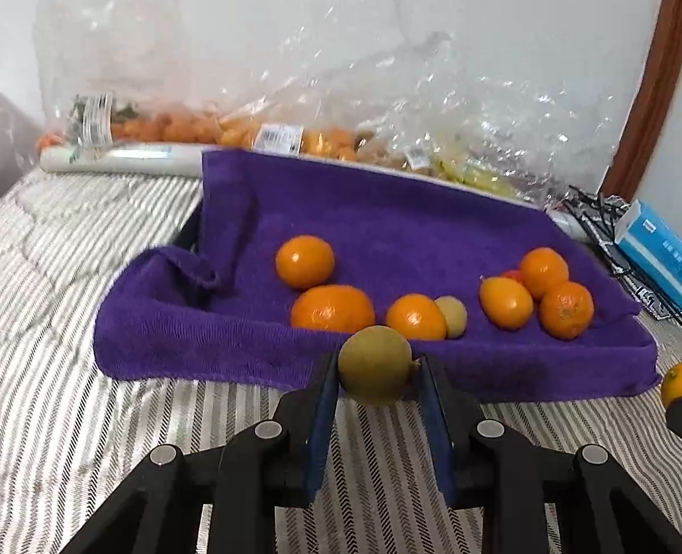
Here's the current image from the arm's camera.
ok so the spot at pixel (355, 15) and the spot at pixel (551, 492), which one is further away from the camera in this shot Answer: the spot at pixel (355, 15)
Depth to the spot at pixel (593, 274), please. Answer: 0.255 meters
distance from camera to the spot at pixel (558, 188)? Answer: 0.319 meters
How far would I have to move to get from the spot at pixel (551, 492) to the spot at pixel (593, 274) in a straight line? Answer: 0.267 meters
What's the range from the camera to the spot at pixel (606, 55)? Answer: 0.394 meters
